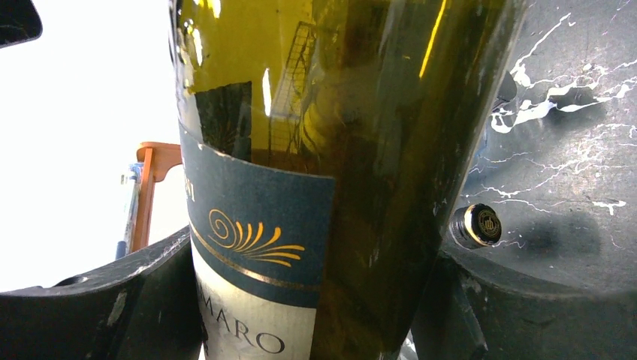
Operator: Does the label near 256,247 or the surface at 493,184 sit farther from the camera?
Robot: The surface at 493,184
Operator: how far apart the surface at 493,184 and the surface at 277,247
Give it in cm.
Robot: About 26 cm
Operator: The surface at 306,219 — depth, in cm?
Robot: About 6 cm
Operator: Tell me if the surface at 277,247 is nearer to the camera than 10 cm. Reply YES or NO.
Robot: YES
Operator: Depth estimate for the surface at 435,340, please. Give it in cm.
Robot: About 10 cm
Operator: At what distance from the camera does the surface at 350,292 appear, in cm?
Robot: About 7 cm
